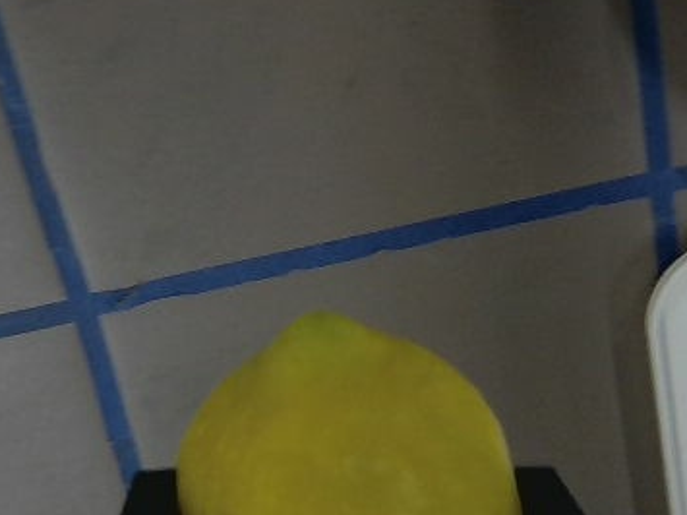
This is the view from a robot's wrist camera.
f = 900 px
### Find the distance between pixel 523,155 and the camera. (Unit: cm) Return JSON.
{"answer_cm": 35.8}

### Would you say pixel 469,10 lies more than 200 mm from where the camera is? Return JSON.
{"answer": true}

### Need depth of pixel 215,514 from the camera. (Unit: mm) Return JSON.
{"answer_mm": 133}

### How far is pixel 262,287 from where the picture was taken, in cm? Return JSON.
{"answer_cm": 36.4}

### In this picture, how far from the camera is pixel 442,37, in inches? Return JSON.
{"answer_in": 13.2}

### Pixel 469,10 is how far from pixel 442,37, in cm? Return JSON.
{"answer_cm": 1.4}

